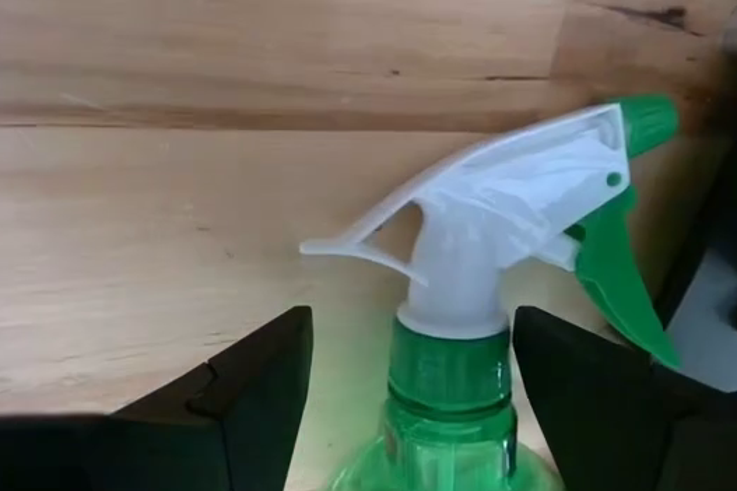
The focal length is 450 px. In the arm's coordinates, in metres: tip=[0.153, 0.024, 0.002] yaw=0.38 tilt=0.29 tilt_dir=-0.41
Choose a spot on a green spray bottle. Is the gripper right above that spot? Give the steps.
Green spray bottle: at (529, 196)
Spot straight below the gripper: (417, 330)
Gap right in the image ≈ 0.028 m
Gap up in the image ≈ 0.029 m
Image right, in the arm's axes = (cos(yaw), sin(yaw)) = (cos(0.38), sin(0.38)) = (0.929, 0.371)
Image up, in the arm's axes = (-sin(yaw), cos(yaw)) = (-0.371, 0.929)
Move = gap right * image right + gap up * image up = 0.028 * (0.929, 0.371) + 0.029 * (-0.371, 0.929) = (0.015, 0.037) m
Goal = tip + move = (0.153, 0.024) + (0.015, 0.037) = (0.168, 0.061) m
Length of the move = sqrt(0.015^2 + 0.037^2) = 0.040 m
Lined up (within 0.02 m)? 0.040 >= 0.02, so no
